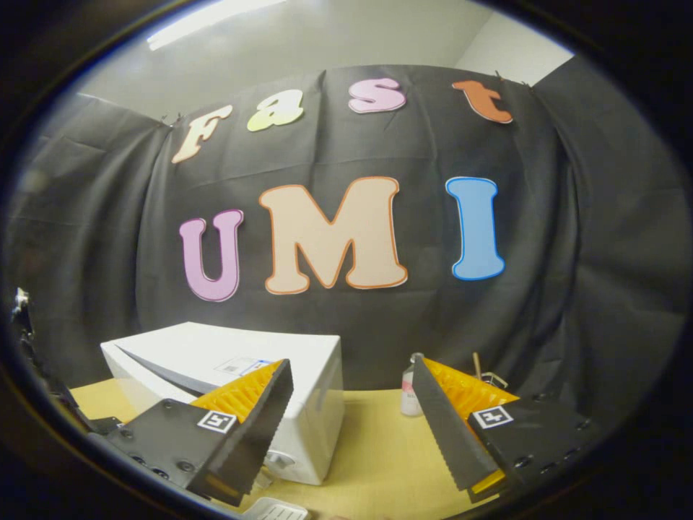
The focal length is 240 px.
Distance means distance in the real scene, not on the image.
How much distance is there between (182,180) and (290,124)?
0.486m

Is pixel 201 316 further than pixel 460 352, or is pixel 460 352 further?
pixel 201 316

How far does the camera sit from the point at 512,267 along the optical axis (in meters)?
0.515

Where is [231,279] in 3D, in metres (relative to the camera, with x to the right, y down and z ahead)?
(-0.333, 0.063, 0.610)

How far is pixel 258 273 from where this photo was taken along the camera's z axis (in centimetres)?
59.6

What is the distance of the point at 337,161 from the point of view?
0.589 meters

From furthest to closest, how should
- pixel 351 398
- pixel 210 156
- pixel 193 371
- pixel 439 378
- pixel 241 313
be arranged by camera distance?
pixel 210 156 > pixel 241 313 > pixel 351 398 > pixel 193 371 > pixel 439 378

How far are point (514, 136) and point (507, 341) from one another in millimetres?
768

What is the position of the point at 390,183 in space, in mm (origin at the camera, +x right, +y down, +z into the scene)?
(113, -222, 559)

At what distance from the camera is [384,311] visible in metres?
0.547

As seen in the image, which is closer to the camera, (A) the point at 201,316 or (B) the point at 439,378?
(B) the point at 439,378

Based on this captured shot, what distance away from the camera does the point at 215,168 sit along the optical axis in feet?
2.169

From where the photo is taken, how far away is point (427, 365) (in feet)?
0.414

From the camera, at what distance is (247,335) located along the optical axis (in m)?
0.432

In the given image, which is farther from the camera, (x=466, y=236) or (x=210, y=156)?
(x=210, y=156)

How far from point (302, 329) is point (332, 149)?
1.870 ft

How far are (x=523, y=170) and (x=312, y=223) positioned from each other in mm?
682

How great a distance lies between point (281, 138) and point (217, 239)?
1.359ft

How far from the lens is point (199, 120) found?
73.9cm

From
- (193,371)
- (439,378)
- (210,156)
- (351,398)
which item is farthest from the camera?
(210,156)

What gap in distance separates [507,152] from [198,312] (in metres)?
1.160

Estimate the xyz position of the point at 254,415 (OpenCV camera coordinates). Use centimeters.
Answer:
(-4.1, 7.7, 7.4)

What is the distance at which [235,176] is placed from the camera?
636mm
